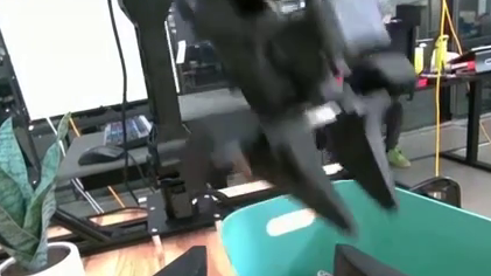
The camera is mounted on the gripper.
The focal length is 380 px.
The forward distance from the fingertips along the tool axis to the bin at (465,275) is 18 centimetres.
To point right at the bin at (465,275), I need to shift 18 centimetres right and 12 centimetres down.
